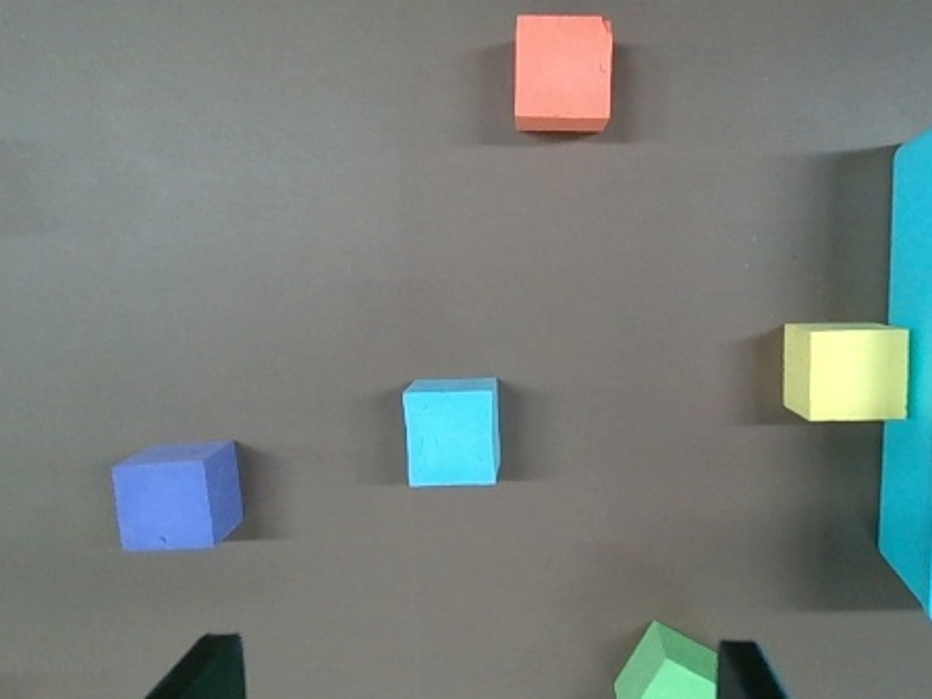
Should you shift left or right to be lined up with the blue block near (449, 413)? Left
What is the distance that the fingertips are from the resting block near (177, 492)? Approx. 0.434 m
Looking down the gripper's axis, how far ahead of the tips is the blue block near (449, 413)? Approx. 0.361 m
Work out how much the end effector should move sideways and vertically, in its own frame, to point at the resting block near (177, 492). Left: 0.227 m, down: 0.066 m
